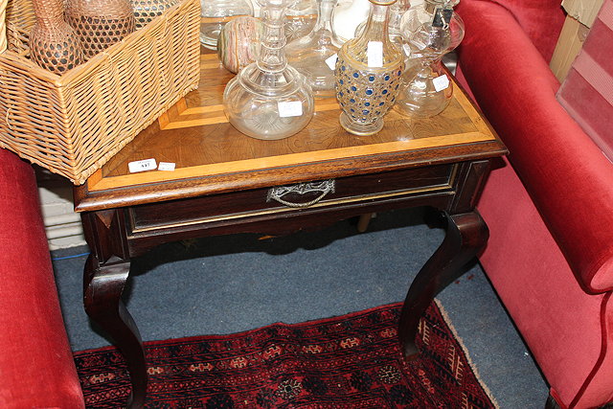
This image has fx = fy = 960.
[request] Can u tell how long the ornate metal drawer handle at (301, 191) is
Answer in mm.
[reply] Roughly 124 mm.
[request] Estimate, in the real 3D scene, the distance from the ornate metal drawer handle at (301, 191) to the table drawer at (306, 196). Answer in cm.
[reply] Roughly 2.6 cm.
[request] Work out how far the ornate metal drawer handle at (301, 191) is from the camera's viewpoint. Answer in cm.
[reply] Roughly 174.2 cm.
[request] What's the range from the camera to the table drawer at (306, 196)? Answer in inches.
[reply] Roughly 69.4 in.
